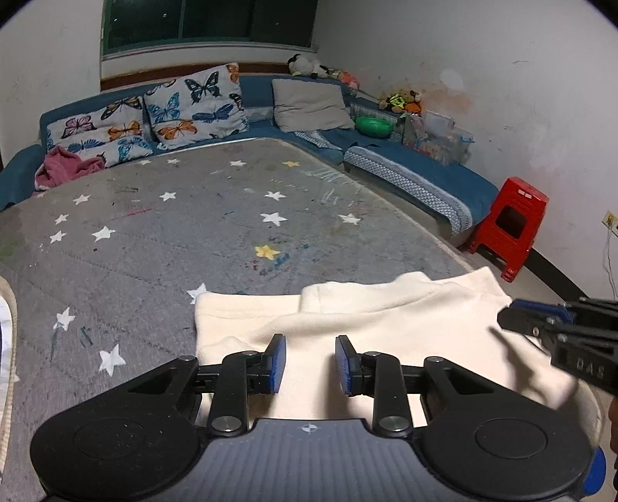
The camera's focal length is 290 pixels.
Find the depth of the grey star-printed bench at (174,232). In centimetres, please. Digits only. 27.2
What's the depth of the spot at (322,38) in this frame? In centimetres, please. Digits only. 218.7
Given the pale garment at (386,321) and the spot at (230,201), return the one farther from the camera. spot at (230,201)
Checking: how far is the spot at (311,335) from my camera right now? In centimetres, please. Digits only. 18.2
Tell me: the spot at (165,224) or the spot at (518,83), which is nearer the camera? spot at (165,224)
